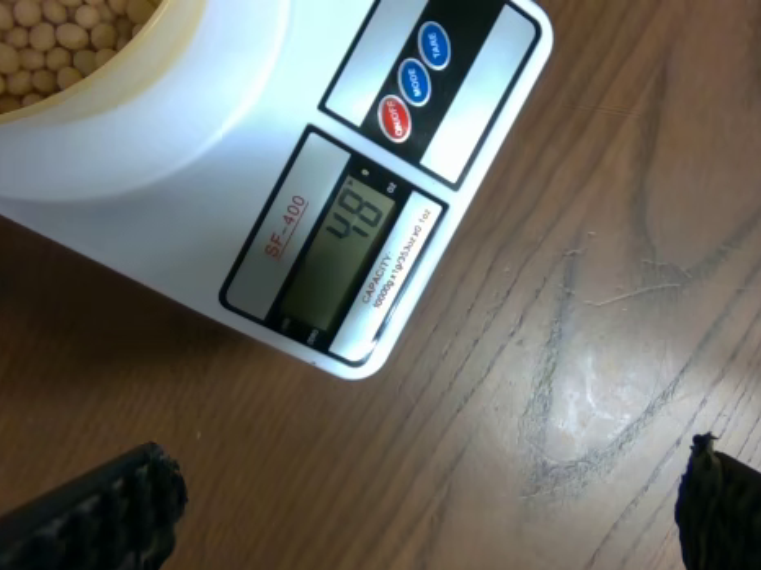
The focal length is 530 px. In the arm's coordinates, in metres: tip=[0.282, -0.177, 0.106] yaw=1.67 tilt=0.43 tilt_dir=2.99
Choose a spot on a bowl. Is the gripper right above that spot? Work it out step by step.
Bowl: at (90, 121)
Spot straight below the gripper: (398, 366)
Error right in the image ≈ -0.079 m
Error up in the image ≈ 0.073 m
Image right, in the arm's axes = (cos(yaw), sin(yaw)) = (cos(1.67), sin(1.67)) = (-0.099, 0.995)
Image up, in the arm's axes = (-sin(yaw), cos(yaw)) = (-0.995, -0.099)
Move = error right · image right + error up · image up = -0.079 · (-0.099, 0.995) + 0.073 · (-0.995, -0.099) = (-0.065, -0.086) m
New position = tip + move = (0.282, -0.177) + (-0.065, -0.086) = (0.217, -0.263) m
Distance to move = √((-0.065)² + (-0.086)²) = 0.108 m
Lined up (within 0.02 m)? 0.108 ≥ 0.02, so no
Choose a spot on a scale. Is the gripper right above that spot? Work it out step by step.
Scale: at (400, 155)
Spot straight below the gripper: (398, 366)
Error right in the image ≈ 0.000 m
Error up in the image ≈ 0.078 m
Image right, in the arm's axes = (cos(yaw), sin(yaw)) = (cos(1.67), sin(1.67)) = (-0.099, 0.995)
Image up, in the arm's axes = (-sin(yaw), cos(yaw)) = (-0.995, -0.099)
Move = error right · image right + error up · image up = 0.000 · (-0.099, 0.995) + 0.078 · (-0.995, -0.099) = (-0.078, -0.008) m
New position = tip + move = (0.282, -0.177) + (-0.078, -0.008) = (0.204, -0.185) m
Distance to move = √((-0.078)² + (-0.008)²) = 0.078 m
Lined up (within 0.02 m)? 0.078 ≥ 0.02, so no
